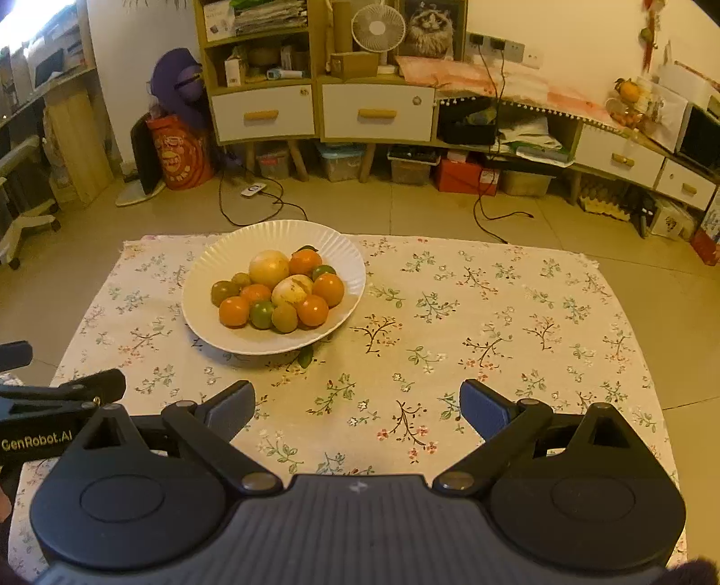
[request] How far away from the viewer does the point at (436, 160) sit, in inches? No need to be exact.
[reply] Estimated at 42 in.
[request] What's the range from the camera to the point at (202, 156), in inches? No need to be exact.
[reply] It's roughly 47 in from the lens.
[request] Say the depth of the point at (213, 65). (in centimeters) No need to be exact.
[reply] Roughly 85 cm from the viewpoint.
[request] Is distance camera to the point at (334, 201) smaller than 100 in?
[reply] yes
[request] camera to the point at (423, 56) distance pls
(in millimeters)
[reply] 965 mm or so.
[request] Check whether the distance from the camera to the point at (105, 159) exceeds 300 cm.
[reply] no
